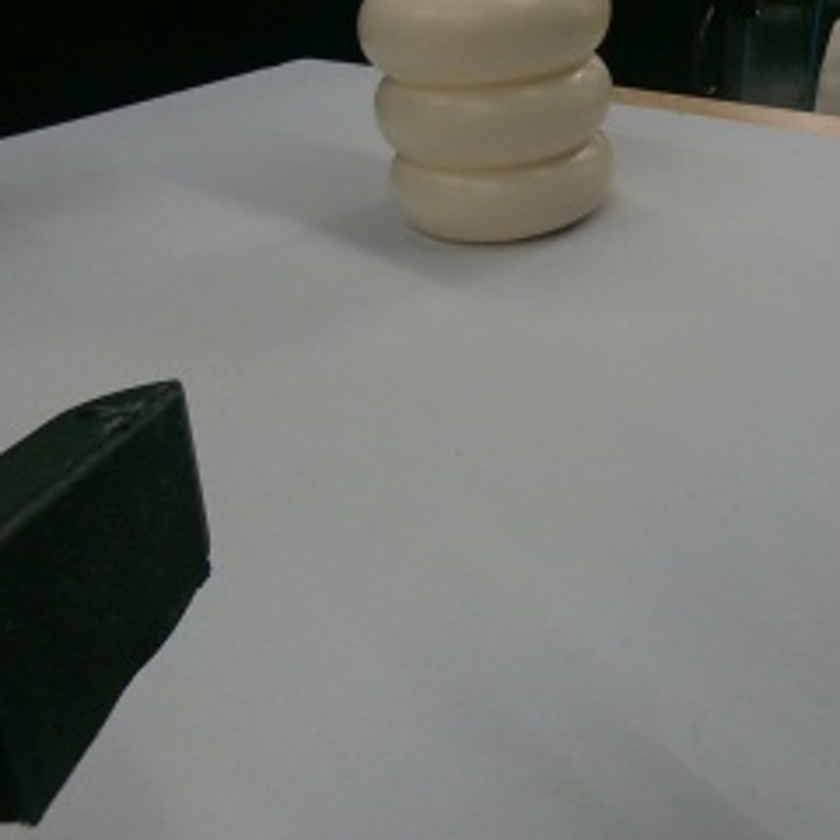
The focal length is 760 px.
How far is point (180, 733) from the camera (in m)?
0.155
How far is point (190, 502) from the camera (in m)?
0.090
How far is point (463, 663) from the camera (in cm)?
16.2
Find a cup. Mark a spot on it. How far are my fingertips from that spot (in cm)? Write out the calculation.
Where the fingertips would meet: pixel (584, 463), depth ≈ 11.2 cm
Cup: pixel (491, 117), depth ≈ 29.4 cm
Forward = object depth - fingertip depth = 29.4 - 11.2 = 18.2 cm
Right of the fingertips ≈ -2.1 cm
Down from the fingertips ≈ -12.4 cm
Total distance = √(forward² + right² + down²) = √(18.2² + (-2.1)² + (-12.4)²) = 22.1 cm
